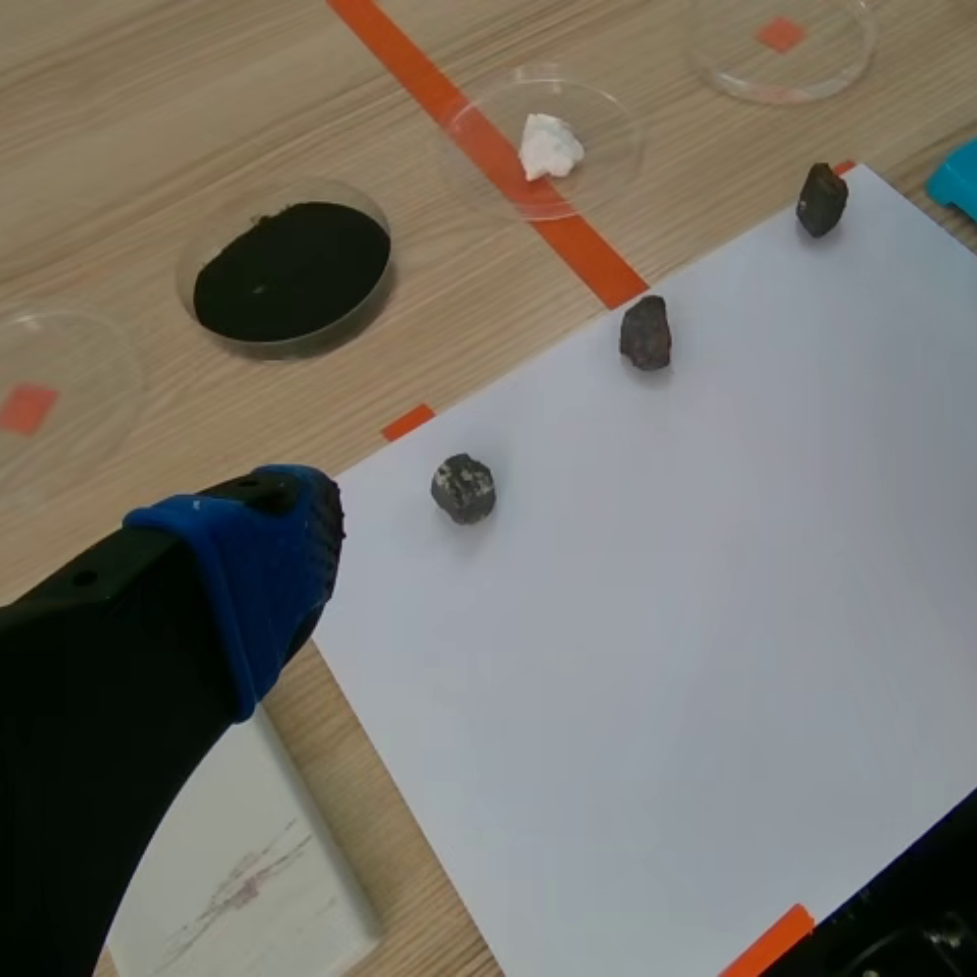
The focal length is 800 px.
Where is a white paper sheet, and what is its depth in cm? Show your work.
Position in the image: (670, 701)
Opposite edges: (666, 376), (935, 822)
Size in pixels = √((935 − 666)² + (822 − 376)²) = 521 px
Actual size ≈ 17.5 cm
Distance = focal length × actual size ÷ size in pixels = 800 × 17.5 ÷ 521 = 26.9 cm
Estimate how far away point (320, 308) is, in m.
0.323
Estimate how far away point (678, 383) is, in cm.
30.4
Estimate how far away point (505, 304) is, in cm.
32.4
